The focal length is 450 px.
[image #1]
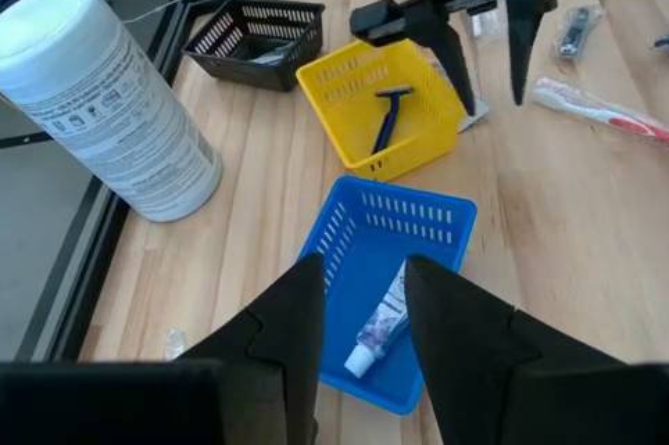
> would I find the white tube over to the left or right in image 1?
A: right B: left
B
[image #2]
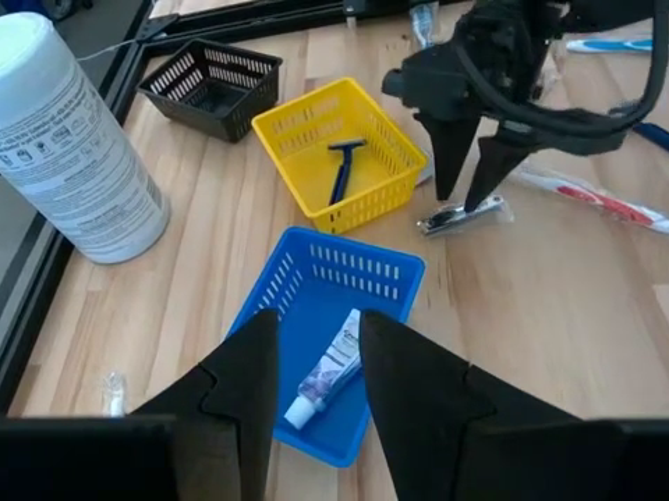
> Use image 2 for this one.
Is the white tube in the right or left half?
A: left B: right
A
